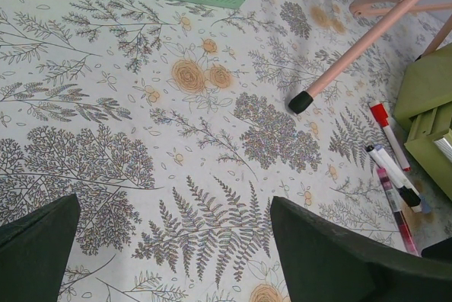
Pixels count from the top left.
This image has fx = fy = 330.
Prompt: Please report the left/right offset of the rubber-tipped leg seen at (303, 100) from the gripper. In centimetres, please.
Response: 14.9 centimetres right

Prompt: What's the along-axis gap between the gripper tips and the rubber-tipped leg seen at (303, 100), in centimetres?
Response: 22.3 centimetres

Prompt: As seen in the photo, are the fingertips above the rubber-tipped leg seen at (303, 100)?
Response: no

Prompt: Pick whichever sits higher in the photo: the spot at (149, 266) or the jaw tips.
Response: the jaw tips

